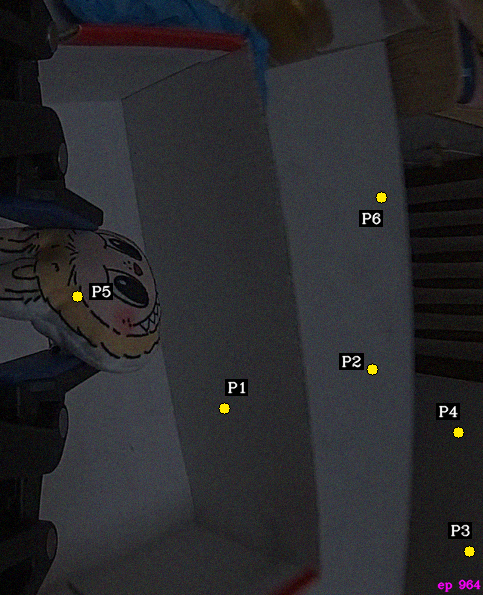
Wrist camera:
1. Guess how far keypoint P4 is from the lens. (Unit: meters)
1.191 m
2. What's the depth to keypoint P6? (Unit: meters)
0.498 m
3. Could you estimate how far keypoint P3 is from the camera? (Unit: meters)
1.196 m
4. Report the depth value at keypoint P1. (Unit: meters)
0.302 m
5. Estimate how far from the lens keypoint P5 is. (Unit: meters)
0.128 m
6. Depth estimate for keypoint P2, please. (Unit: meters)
0.492 m
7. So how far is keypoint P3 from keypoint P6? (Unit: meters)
1.099 m
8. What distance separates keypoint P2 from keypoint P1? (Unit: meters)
0.229 m
